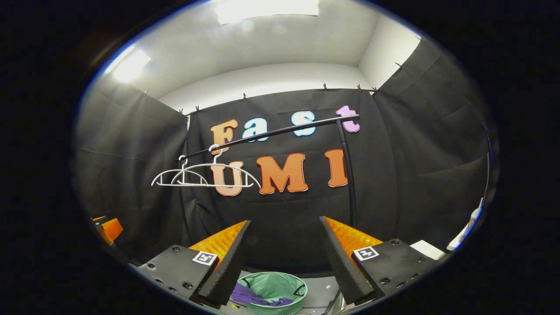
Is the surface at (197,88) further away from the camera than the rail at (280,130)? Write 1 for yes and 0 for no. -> 1
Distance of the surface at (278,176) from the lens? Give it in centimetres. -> The depth is 106 centimetres.
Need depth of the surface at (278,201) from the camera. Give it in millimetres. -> I'd say 1036 millimetres.
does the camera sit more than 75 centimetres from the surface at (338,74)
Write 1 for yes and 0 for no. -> 1
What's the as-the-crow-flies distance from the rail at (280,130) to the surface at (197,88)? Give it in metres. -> It's about 2.71 metres.
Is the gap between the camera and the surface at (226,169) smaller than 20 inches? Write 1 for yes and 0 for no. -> 0
